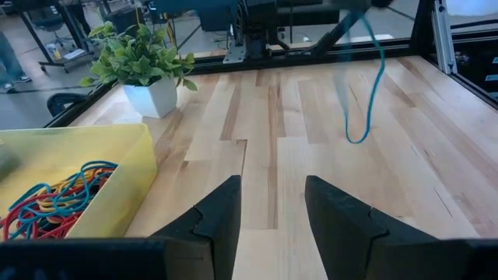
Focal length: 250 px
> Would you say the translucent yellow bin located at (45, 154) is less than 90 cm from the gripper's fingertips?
yes
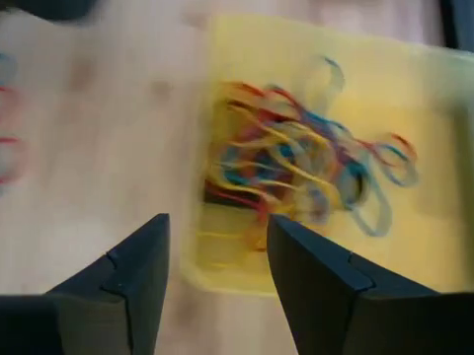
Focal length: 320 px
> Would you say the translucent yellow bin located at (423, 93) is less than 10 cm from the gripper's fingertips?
no
